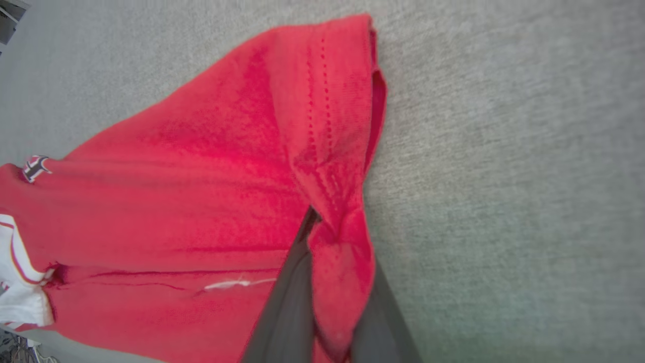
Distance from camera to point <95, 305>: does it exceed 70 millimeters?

Yes

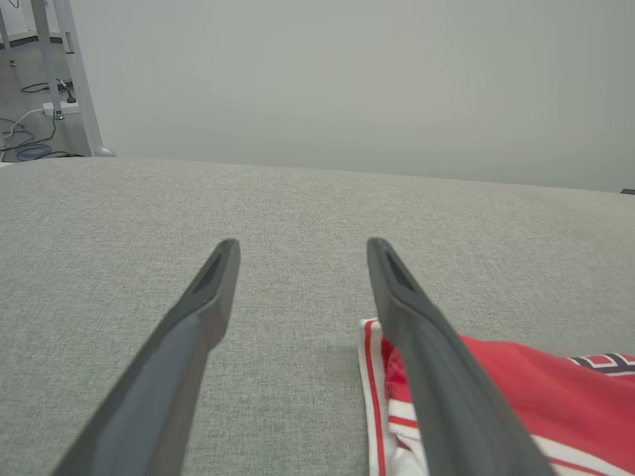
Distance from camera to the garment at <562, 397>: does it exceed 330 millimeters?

No

